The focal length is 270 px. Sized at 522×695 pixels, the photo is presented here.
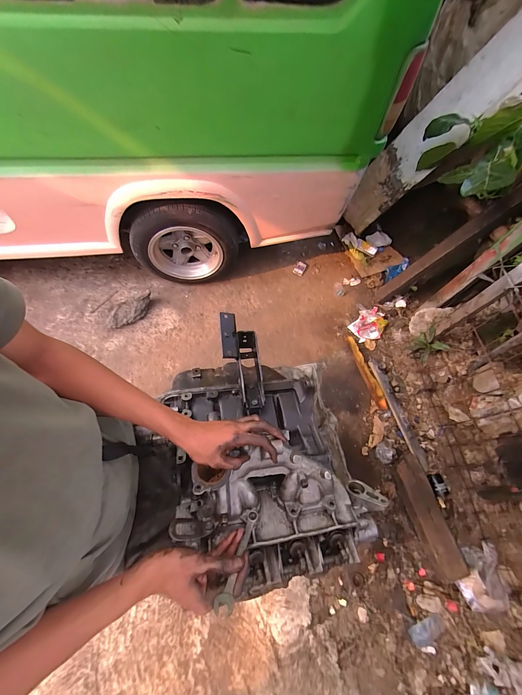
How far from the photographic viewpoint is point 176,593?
341 millimetres

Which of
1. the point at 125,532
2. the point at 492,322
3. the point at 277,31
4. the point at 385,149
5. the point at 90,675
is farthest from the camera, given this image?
the point at 385,149

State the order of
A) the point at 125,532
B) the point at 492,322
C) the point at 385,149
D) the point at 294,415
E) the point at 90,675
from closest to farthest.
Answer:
1. the point at 125,532
2. the point at 294,415
3. the point at 90,675
4. the point at 492,322
5. the point at 385,149

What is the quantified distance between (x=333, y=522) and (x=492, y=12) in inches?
87.76

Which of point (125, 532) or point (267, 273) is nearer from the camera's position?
point (125, 532)

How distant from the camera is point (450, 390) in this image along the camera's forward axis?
1269 mm

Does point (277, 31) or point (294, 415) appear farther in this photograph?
point (277, 31)

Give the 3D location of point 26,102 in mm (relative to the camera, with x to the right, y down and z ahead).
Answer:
(-680, -711, 789)

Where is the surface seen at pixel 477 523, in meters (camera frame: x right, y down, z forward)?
(0.874, 0.711, 1.100)

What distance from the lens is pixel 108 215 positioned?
3.756 ft

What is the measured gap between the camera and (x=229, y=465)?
1.399ft

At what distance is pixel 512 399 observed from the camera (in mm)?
1012

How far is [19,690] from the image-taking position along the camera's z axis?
27.2 cm

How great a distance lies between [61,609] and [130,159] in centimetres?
119.8

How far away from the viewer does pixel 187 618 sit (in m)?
1.016

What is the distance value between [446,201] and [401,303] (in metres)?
0.556

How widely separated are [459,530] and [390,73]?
1.689 meters

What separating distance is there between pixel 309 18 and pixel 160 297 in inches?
46.36

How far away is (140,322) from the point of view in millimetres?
1430

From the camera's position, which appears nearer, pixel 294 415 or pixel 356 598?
pixel 294 415

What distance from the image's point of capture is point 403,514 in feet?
3.867

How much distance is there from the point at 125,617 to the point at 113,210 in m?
1.566

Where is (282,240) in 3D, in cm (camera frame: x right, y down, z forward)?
(11.1, -54.3, 138.1)
